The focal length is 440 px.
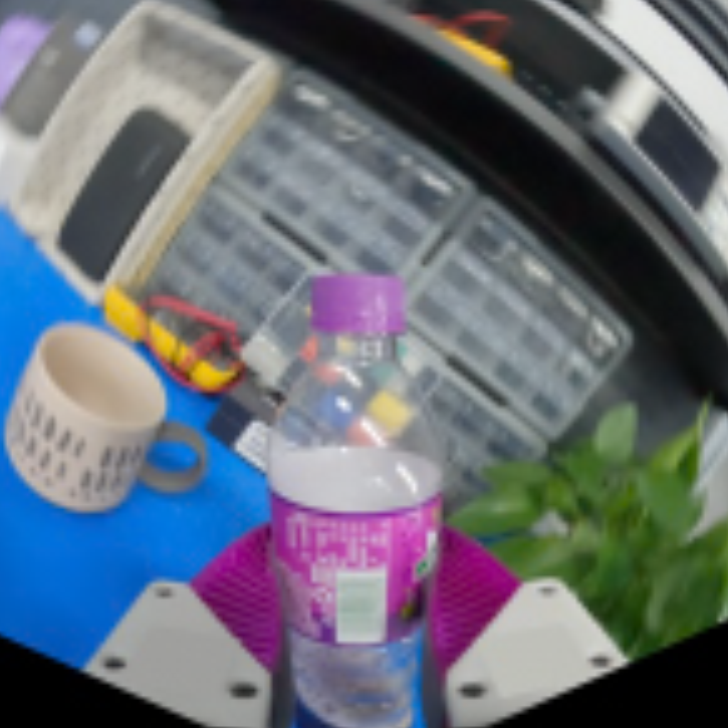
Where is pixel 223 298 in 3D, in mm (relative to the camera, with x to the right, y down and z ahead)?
(-179, -82, 536)

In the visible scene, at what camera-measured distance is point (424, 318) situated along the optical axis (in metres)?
0.522

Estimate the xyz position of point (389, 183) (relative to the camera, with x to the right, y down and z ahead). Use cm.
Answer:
(3.1, -21.2, 48.8)

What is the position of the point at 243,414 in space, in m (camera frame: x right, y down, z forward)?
(-0.117, 0.050, 0.417)

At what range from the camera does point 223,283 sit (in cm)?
53.1

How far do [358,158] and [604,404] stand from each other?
1.925ft

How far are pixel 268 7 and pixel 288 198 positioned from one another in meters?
0.316

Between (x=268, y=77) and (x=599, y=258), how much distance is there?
1.699 feet

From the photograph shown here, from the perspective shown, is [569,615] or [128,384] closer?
[569,615]

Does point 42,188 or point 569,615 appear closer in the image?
point 569,615

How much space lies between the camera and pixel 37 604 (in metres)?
0.154

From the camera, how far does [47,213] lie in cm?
48.9

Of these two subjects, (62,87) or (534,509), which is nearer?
(534,509)

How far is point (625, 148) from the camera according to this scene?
1.016 ft

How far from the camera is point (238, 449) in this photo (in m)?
0.427

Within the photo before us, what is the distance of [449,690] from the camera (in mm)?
64

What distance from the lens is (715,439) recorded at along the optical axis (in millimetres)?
657

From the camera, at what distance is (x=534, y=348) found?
519 mm

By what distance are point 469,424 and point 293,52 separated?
65.7 cm

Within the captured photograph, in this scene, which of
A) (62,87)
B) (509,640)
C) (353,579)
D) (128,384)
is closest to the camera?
(509,640)

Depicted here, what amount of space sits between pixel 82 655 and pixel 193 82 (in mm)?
613

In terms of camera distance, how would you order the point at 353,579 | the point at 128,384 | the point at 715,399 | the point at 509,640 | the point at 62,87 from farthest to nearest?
1. the point at 715,399
2. the point at 62,87
3. the point at 128,384
4. the point at 353,579
5. the point at 509,640

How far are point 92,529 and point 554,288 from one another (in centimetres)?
53.0
